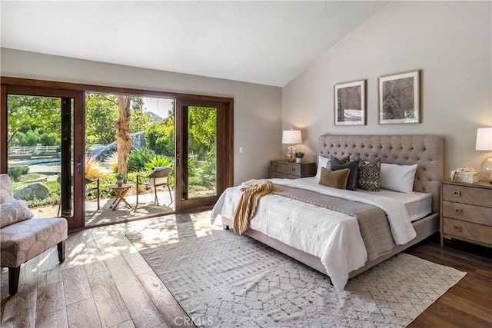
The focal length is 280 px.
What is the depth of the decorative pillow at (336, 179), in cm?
359.2
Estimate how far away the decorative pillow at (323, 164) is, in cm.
467.0
